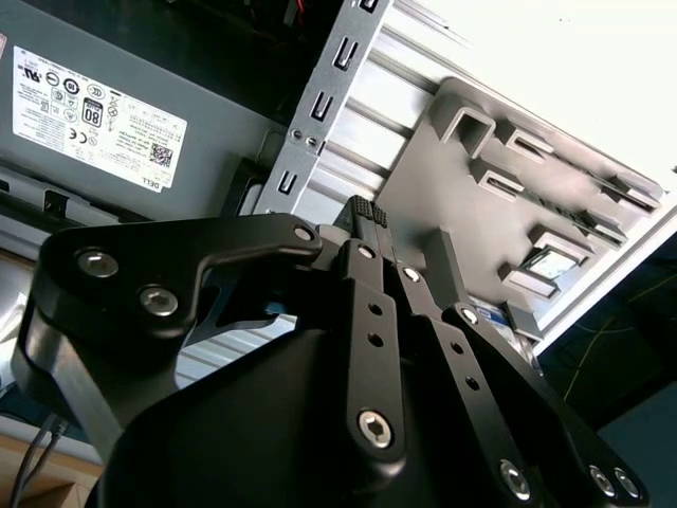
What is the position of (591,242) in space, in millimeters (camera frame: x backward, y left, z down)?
(-383, -235, -8)

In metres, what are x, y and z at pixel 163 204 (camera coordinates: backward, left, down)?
(-0.216, 0.090, -0.024)

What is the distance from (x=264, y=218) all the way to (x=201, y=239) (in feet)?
0.077

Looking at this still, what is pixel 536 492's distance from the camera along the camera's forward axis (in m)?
0.066

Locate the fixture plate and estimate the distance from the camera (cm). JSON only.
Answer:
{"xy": [497, 201], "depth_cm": 36.8}

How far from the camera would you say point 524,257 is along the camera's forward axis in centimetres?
39.7

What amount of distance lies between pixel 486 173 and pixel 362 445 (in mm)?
305

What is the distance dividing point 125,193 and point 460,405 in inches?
7.80

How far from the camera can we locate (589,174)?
1.145 feet

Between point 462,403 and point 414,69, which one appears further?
point 414,69

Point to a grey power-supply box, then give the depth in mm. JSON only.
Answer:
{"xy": [95, 115], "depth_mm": 192}

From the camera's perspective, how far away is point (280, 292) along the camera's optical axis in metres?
0.113

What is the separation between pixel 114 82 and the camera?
18.4 centimetres

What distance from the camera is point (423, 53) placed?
12.34 inches

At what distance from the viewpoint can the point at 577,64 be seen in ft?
1.021

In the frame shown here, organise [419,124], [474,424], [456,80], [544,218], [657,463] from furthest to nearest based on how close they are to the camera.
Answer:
[657,463] → [544,218] → [419,124] → [456,80] → [474,424]

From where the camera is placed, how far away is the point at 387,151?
0.356 meters

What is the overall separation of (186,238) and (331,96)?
0.102m

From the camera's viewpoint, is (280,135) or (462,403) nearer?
(462,403)
